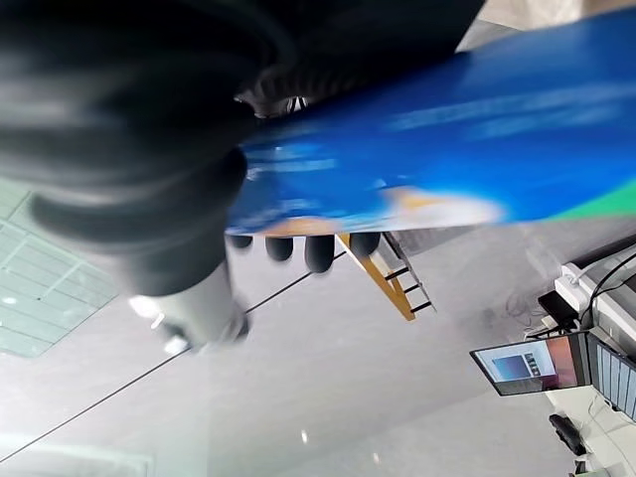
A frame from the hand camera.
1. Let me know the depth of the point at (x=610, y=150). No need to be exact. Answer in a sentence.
The distance from the camera to the point at (x=610, y=150) comes out to 7 cm.
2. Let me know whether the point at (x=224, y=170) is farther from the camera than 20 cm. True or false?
False
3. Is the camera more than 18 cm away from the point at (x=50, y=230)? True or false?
False
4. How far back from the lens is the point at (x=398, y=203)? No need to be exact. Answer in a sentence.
The distance between the lens and the point at (x=398, y=203) is 10 cm.
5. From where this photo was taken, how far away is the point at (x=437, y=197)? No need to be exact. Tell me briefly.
The depth of the point at (x=437, y=197) is 9 cm.
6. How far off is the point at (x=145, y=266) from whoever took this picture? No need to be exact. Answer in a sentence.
Seen from the camera, the point at (x=145, y=266) lies at a depth of 8 cm.
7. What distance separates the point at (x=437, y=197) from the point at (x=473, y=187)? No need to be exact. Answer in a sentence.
The point at (x=437, y=197) and the point at (x=473, y=187) are 1 cm apart.
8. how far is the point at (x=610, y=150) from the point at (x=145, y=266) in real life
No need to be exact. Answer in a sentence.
From the point at (x=145, y=266) to the point at (x=610, y=150) it is 11 cm.
